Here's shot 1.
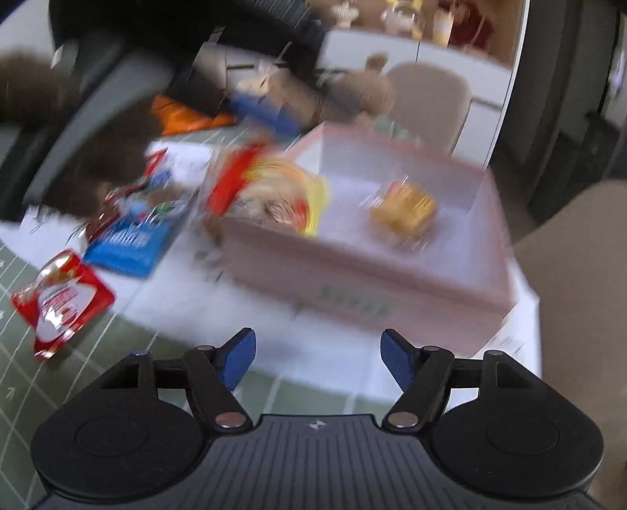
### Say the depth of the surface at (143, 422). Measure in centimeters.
4.9 cm

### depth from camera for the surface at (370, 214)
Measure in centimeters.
29.8 cm

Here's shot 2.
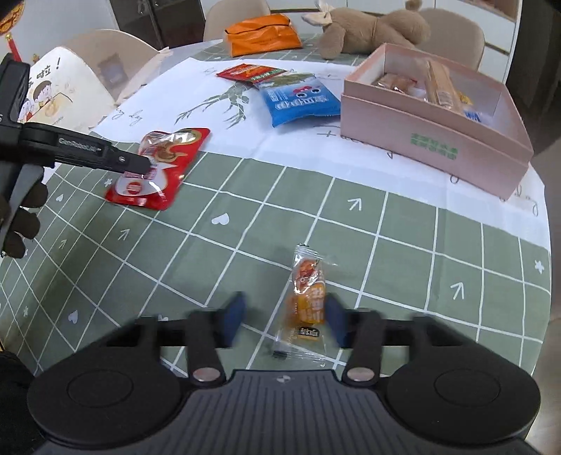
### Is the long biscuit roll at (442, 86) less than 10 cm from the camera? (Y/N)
N

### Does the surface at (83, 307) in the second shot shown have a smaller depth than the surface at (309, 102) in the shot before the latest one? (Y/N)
Y

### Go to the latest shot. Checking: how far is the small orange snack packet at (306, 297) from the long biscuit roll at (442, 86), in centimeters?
27.1 cm

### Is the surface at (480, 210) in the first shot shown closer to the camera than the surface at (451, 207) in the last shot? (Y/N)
N

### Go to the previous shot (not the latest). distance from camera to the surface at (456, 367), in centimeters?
8.2 cm

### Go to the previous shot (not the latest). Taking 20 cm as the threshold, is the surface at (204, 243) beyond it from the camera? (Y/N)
Y

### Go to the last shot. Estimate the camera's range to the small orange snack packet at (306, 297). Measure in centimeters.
13.4 cm

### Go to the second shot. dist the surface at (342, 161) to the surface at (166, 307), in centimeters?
20.4 cm

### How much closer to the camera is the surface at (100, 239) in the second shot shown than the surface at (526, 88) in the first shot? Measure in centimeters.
168.3 cm

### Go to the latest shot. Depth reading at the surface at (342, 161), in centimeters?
24.3 cm

